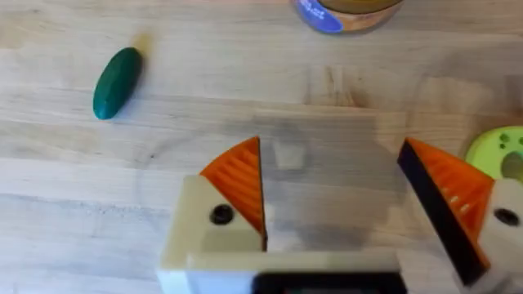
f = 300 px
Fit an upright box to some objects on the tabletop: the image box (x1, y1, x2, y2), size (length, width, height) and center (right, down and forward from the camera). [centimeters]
1. lime green plastic object: [93, 47, 142, 119]; [9.1, 3.4, 3.4]; [-17.0, -7.5, 36.3] cm

